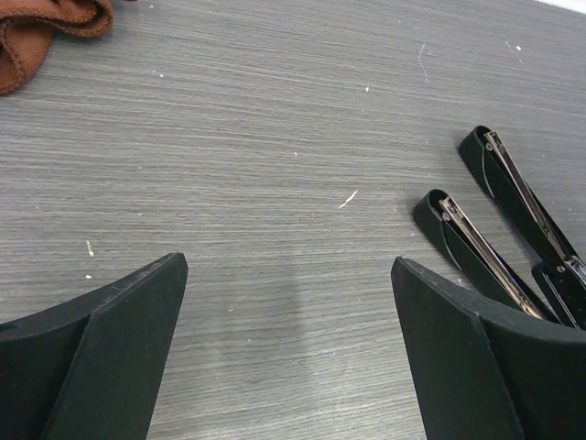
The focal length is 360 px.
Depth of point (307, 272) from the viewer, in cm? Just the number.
25.5

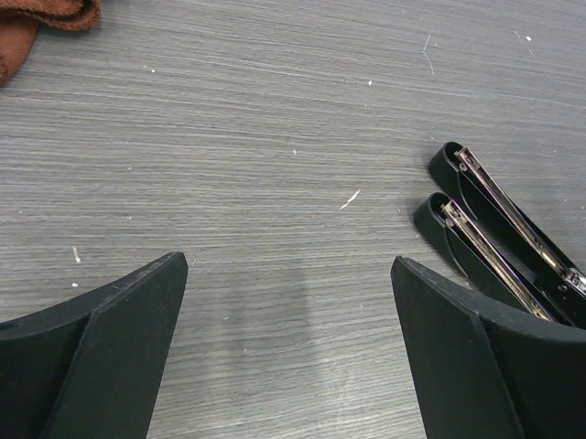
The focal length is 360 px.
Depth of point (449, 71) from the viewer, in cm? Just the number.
36.6

